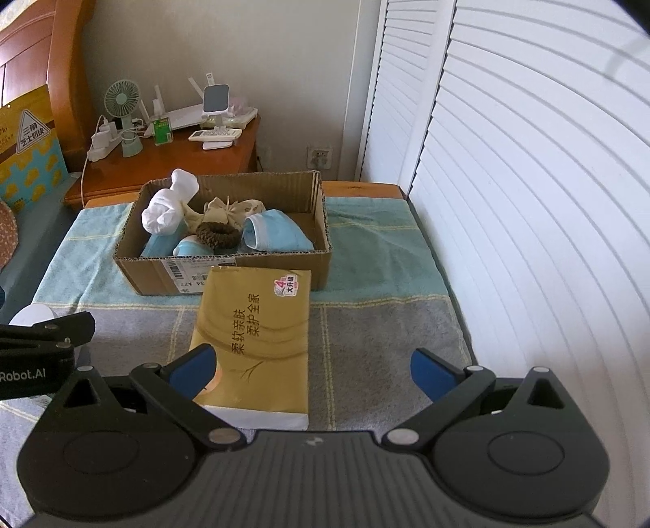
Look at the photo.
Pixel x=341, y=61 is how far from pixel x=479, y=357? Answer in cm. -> roughly 85.9 cm
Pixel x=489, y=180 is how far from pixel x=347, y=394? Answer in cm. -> roughly 25.5 cm
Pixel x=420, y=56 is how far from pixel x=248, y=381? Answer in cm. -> roughly 58.9 cm
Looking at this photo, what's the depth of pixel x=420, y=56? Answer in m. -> 0.428 m.
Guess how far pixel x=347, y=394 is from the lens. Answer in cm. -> Estimated at 26.0 cm.
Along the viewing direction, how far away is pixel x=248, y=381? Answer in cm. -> That's 20.4 cm.
